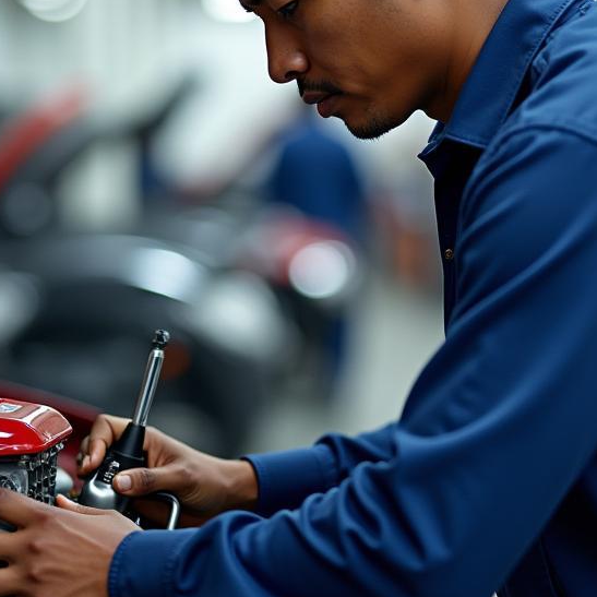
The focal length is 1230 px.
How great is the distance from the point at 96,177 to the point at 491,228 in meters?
8.56

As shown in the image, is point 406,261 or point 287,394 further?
point 406,261

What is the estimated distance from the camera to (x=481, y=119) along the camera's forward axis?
1.31m

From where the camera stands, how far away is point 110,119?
719cm

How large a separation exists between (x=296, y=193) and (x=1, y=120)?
1.79 metres

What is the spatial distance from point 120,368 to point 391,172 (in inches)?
711

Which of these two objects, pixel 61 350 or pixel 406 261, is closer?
pixel 61 350

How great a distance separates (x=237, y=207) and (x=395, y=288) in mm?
8365

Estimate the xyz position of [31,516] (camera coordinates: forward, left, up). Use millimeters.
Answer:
(1253, 273, -223)

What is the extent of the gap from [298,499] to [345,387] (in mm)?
5906

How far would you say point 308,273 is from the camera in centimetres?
666

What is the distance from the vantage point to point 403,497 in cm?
105

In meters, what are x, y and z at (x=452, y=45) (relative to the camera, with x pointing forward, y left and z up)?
(1.33, -0.16, 0.27)

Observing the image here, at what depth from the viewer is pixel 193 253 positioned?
564cm

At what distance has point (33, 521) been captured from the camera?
1.25m

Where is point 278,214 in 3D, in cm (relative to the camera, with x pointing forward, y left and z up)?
(729, 12, 50)

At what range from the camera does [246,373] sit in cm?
486

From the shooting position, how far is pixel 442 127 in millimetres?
1390

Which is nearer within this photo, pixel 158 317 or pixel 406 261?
pixel 158 317

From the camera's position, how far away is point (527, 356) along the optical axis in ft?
3.45

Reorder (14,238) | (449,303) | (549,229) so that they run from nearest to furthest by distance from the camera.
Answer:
(549,229) < (449,303) < (14,238)

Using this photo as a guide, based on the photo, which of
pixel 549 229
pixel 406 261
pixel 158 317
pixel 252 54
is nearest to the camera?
pixel 549 229

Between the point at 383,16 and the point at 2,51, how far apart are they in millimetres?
22766
